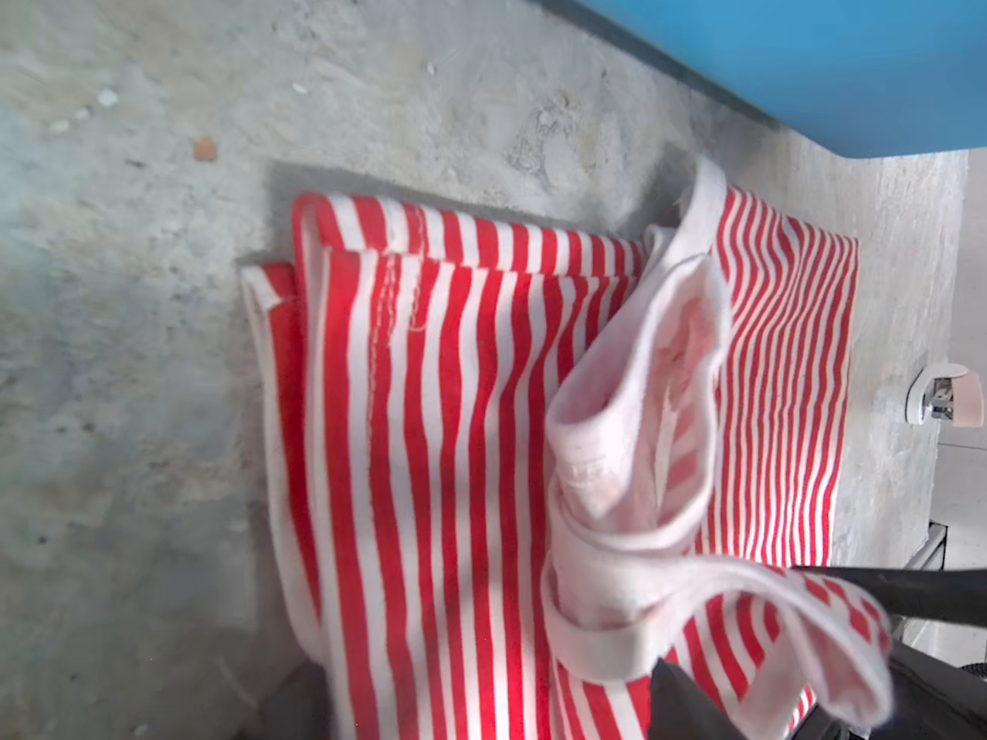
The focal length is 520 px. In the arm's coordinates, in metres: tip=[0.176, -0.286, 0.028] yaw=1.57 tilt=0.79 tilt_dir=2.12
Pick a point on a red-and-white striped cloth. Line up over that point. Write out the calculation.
Red-and-white striped cloth: at (425, 326)
Going straight down, the gripper lands at: (439, 653)
Offset right in the picture ≈ -0.003 m
Offset up in the picture ≈ 0.061 m
Picture right, in the arm's axes = (cos(yaw), sin(yaw)) = (cos(1.57), sin(1.57)) = (0.001, 1.000)
Picture up, in the arm's axes = (-sin(yaw), cos(yaw)) = (-1.000, 0.001)
Move = offset right × picture right + offset up × picture up = -0.003 × (0.001, 1.000) + 0.061 × (-1.000, 0.001) = (-0.061, -0.003) m
Target = tip + move = (0.176, -0.286) + (-0.061, -0.003) = (0.115, -0.289) m
Distance to move = √((-0.061)² + (-0.003)²) = 0.061 m
Lined up already (within 0.02 m)? 0.061 ≥ 0.02, so no
